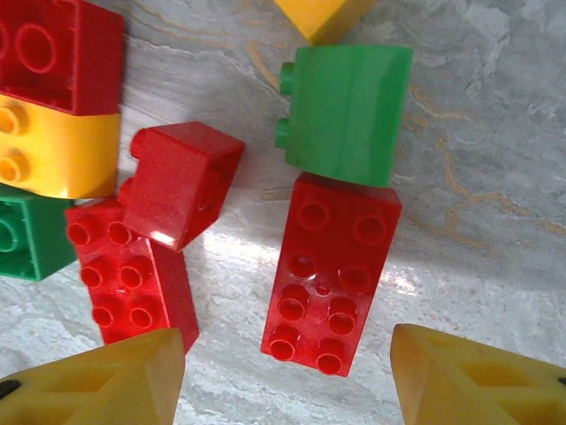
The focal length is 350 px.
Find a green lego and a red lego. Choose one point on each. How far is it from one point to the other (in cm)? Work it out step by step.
Green lego: pixel (339, 133), depth: about 8.5 cm
Red lego: pixel (340, 223), depth: about 10.0 cm
Gap across the image: about 2.3 cm
Depth gap = 10.0 - 8.5 = 1.5 cm
Total distance = sqrt(gap across the image^2 + depth gap^2) = sqrt(2.3^2 + 1.5^2) = 2.7 cm
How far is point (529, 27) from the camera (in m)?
0.09
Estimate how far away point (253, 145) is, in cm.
11.9
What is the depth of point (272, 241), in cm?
12.8
